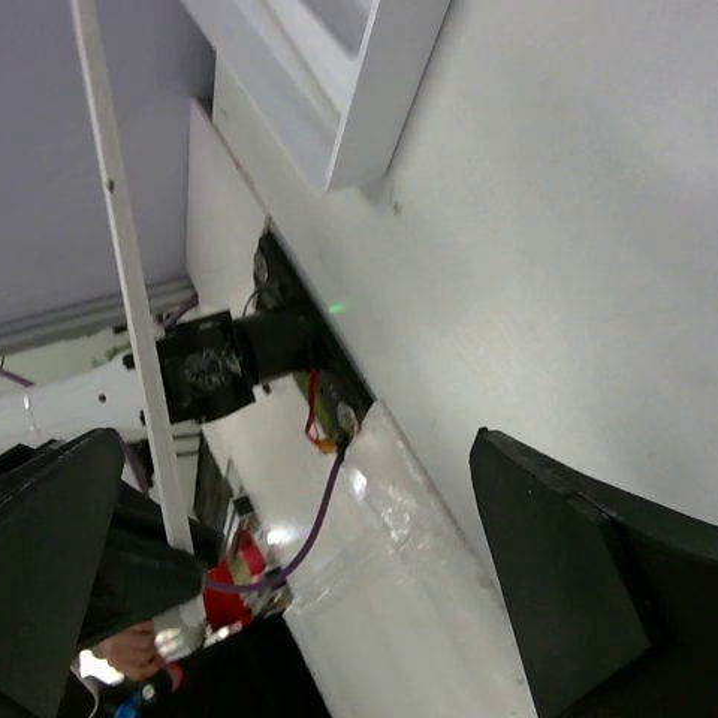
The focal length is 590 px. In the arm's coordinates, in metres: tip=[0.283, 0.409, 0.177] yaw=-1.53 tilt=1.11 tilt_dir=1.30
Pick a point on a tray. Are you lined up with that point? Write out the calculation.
Tray: pixel (380, 89)
Spot straight below the gripper: (704, 293)
Gap right in the image ≈ -0.170 m
Gap up in the image ≈ 0.048 m
Image right, in the arm's axes = (cos(yaw), sin(yaw)) = (cos(-1.53), sin(-1.53)) = (0.041, -0.999)
Image up, in the arm's axes = (-sin(yaw), cos(yaw)) = (0.999, 0.041)
Move = gap right * image right + gap up * image up = -0.170 * (0.041, -0.999) + 0.048 * (0.999, 0.041) = (0.041, 0.172) m
Target = tip + move = (0.283, 0.409) + (0.041, 0.172) = (0.324, 0.581) m
Length of the move = sqrt(0.041^2 + 0.172^2) = 0.177 m
Lined up (within 0.02 m)? 0.177 >= 0.02, so no
